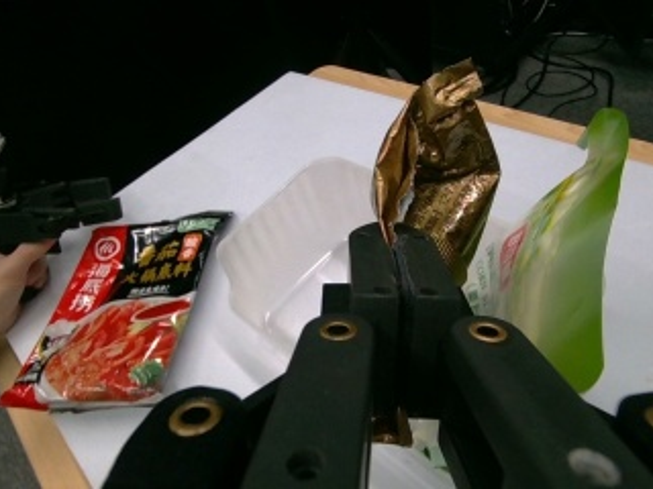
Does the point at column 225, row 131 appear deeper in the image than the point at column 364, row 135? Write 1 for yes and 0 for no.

1

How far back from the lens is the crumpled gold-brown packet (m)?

0.125 m

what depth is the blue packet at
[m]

No blue packet visible

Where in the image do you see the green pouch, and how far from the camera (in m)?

column 554, row 276, 0.157 m

